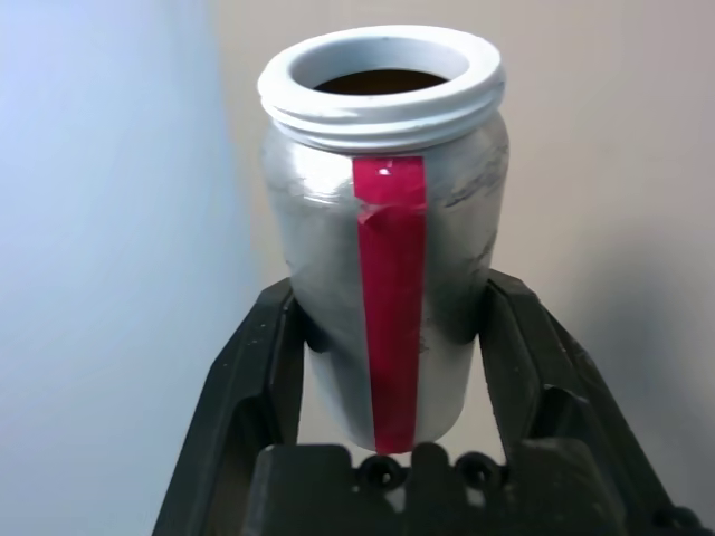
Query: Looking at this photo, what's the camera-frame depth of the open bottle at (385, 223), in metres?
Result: The open bottle at (385, 223) sits about 0.08 metres away.
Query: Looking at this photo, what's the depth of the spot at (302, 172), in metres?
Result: The spot at (302, 172) sits about 0.08 metres away.
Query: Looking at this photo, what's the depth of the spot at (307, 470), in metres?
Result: The spot at (307, 470) sits about 0.06 metres away.
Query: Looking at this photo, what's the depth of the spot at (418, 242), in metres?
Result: The spot at (418, 242) sits about 0.08 metres away.
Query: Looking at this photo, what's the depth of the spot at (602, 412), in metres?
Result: The spot at (602, 412) sits about 0.07 metres away.
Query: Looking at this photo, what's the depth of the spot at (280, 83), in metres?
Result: The spot at (280, 83) sits about 0.08 metres away.
